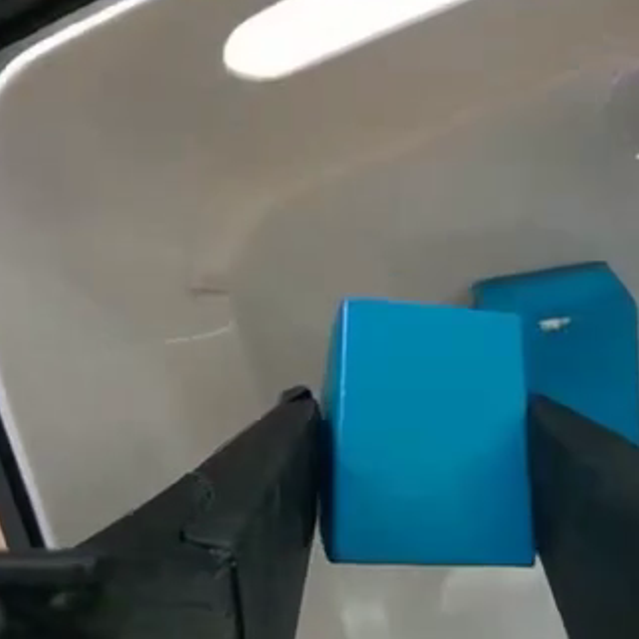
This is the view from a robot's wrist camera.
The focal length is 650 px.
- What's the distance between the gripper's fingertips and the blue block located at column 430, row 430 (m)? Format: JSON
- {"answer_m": 0.013}
